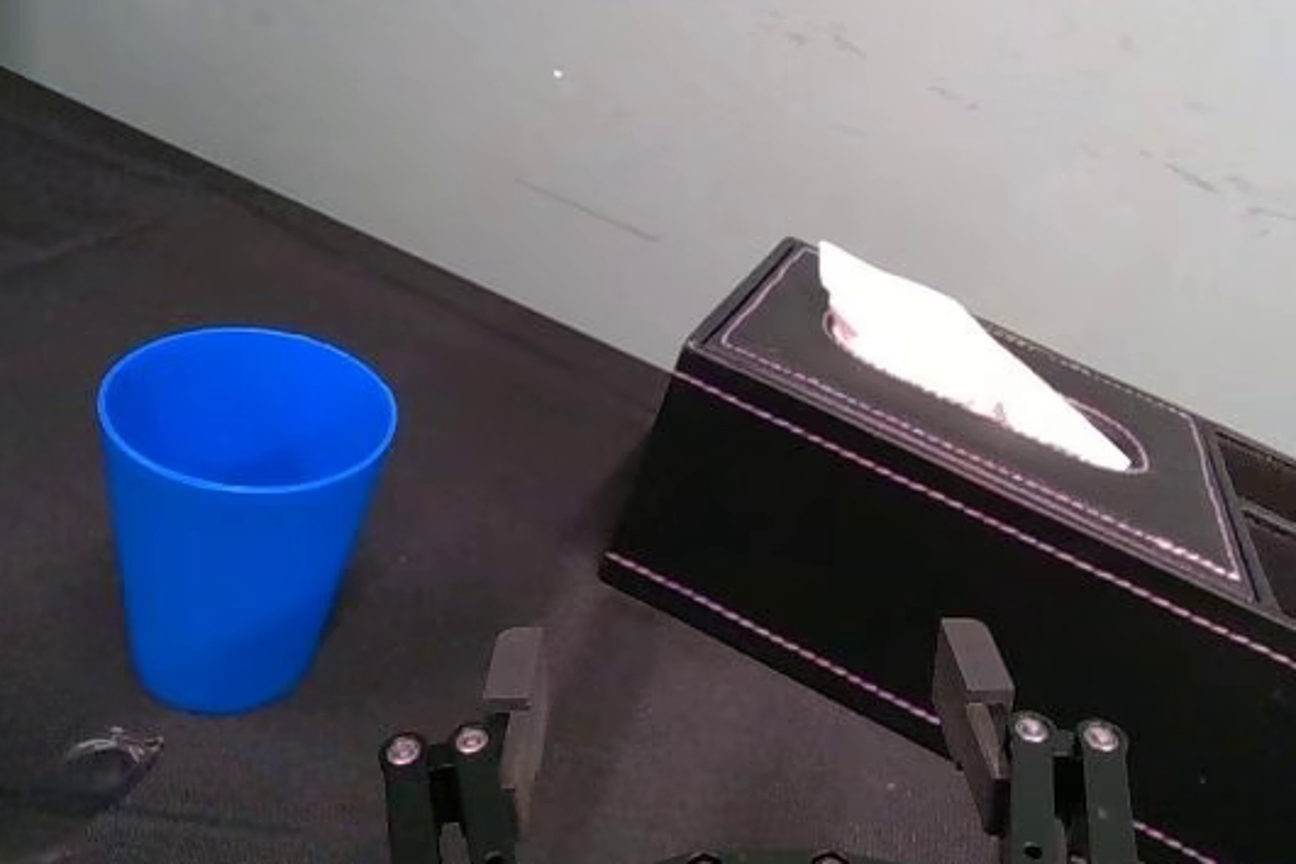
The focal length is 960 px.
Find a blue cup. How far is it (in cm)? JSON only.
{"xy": [245, 513], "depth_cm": 19.8}
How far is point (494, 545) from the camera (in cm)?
32.4
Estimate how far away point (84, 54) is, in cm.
83.5
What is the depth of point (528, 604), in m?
0.306
